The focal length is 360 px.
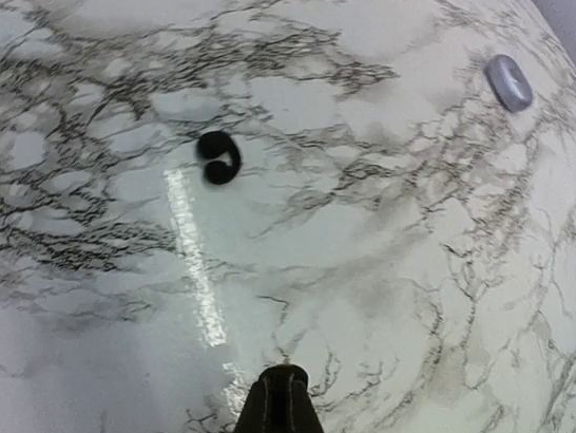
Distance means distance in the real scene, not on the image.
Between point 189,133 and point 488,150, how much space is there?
24.2 centimetres

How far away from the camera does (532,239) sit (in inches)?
10.31

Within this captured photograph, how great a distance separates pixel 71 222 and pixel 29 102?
75 millimetres

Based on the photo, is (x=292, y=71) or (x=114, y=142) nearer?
(x=114, y=142)

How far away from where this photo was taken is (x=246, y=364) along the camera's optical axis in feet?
0.510

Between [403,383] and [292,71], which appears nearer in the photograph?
[403,383]

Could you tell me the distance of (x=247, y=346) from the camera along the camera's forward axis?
158mm

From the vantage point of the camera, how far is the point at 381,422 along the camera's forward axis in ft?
0.556

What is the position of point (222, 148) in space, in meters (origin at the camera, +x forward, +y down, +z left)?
(0.174, -0.034, 0.033)

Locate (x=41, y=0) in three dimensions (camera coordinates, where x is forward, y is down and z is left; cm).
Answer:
(16.6, -14.3, 16.2)

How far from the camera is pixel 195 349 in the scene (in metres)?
0.150

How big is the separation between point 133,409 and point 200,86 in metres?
0.170

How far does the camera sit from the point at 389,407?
6.84 inches

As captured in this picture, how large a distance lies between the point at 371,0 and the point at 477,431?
1.163ft

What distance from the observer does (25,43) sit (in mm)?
156

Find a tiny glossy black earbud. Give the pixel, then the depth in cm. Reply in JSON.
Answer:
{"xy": [217, 144], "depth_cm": 17.2}

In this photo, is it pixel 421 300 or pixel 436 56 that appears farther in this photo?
pixel 436 56

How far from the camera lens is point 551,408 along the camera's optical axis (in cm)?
22.2
